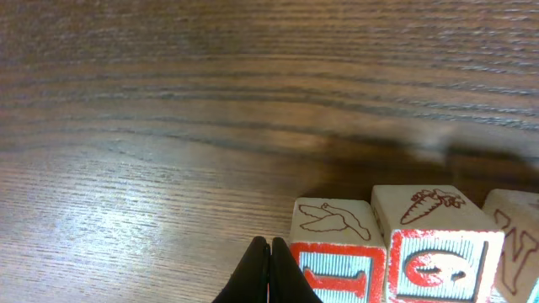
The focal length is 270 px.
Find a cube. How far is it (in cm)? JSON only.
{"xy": [442, 236], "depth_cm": 7.9}
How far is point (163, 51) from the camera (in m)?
0.107
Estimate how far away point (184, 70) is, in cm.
10.7
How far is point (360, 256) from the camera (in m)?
0.084
